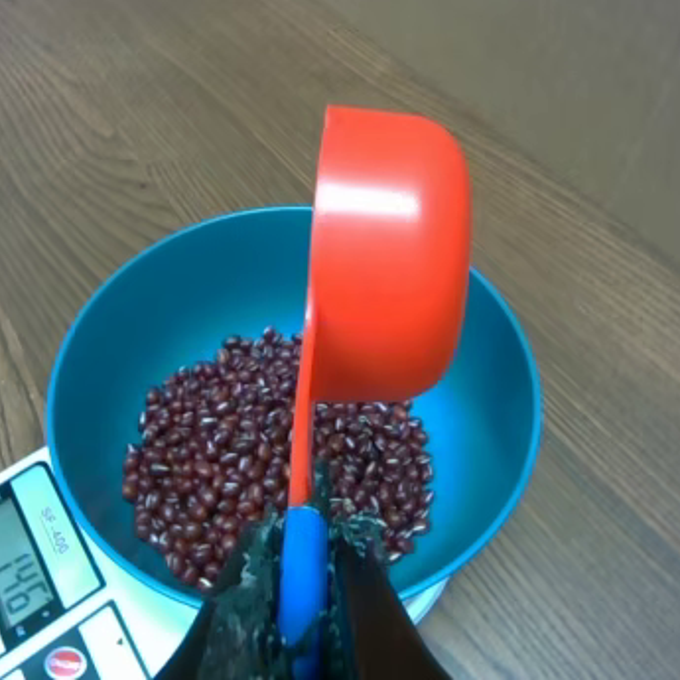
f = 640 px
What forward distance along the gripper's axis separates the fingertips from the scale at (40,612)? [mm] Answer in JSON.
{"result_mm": 106}
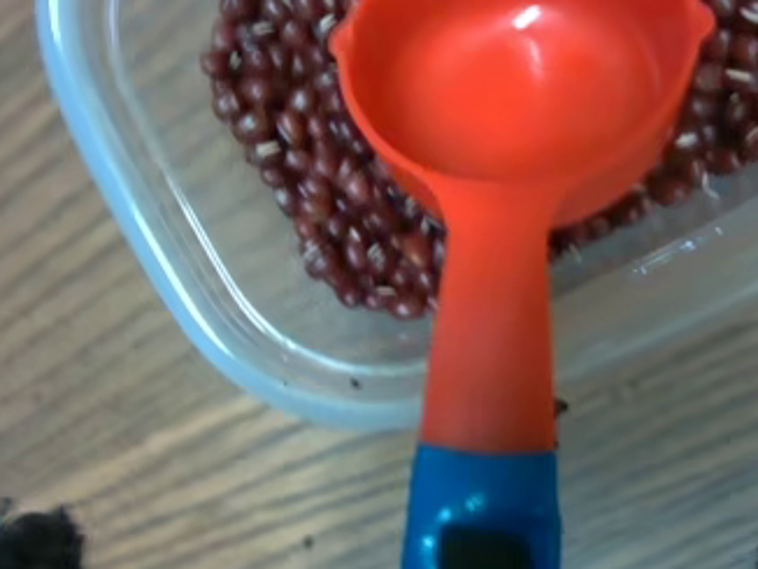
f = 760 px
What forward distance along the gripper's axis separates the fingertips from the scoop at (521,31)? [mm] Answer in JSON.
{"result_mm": 95}
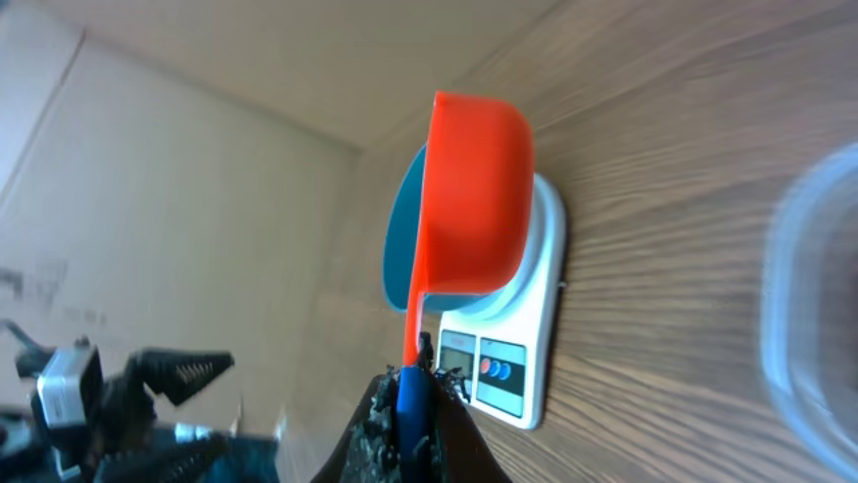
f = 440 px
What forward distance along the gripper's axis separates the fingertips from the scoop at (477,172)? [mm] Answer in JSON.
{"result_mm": 32}
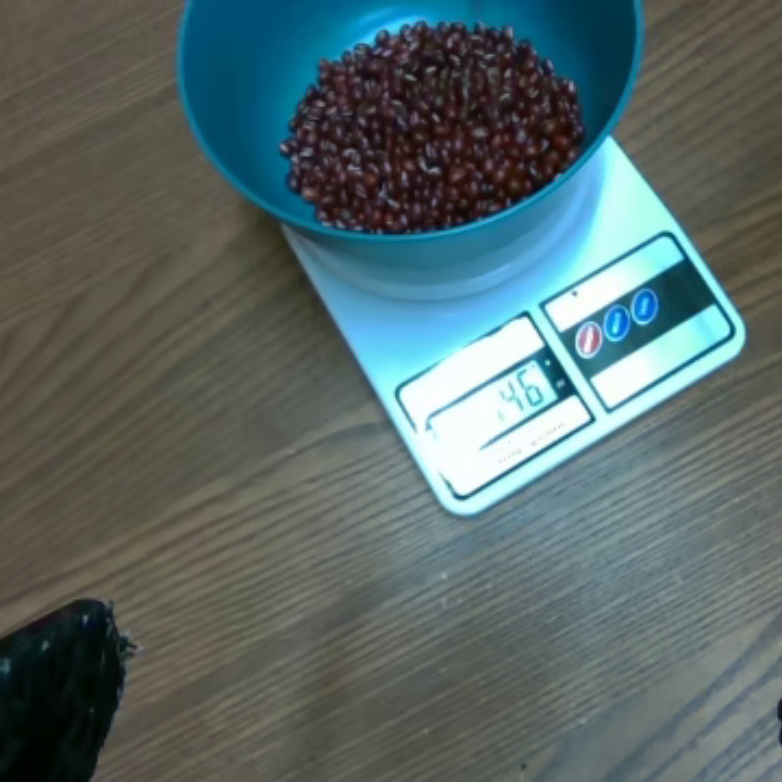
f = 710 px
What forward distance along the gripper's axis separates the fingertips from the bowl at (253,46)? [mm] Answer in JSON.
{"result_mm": 252}
